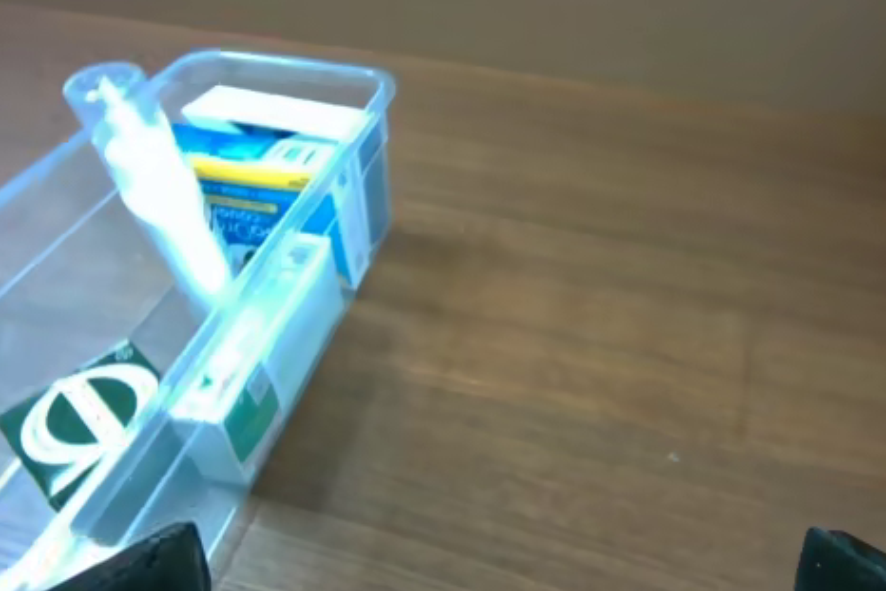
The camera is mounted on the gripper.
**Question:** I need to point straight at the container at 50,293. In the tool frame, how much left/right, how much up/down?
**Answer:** 0.242 m left, 0.042 m down

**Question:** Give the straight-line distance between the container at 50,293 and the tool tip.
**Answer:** ~0.330 m

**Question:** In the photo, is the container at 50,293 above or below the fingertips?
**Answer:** above

